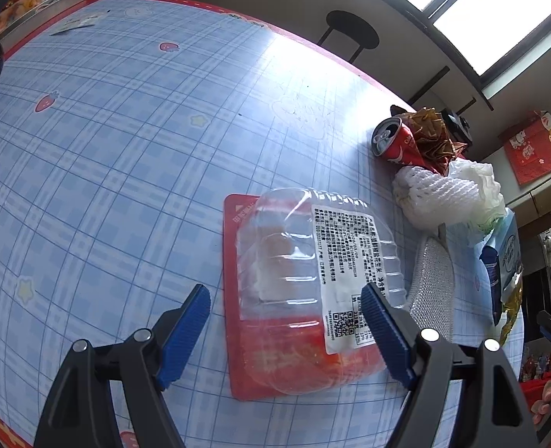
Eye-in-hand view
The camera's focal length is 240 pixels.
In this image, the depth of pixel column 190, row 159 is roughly 16.6 centimetres.
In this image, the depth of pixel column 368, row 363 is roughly 10.8 centimetres.
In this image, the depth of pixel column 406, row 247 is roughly 22.4 centimetres.
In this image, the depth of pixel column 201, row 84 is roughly 20.2 centimetres.
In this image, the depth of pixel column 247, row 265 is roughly 13.7 centimetres.
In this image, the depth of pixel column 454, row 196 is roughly 20.1 centimetres.
